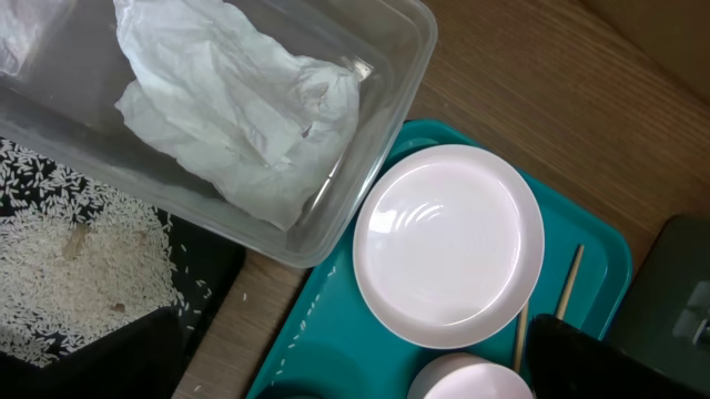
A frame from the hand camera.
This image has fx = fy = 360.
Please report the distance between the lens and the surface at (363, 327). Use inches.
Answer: 13.3 inches
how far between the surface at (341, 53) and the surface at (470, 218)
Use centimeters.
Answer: 19.5 centimeters
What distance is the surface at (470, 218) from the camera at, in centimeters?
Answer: 34.8 centimeters
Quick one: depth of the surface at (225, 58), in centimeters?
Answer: 25.3 centimeters
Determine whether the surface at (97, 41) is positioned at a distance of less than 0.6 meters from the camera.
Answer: Yes
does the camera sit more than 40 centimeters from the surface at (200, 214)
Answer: No
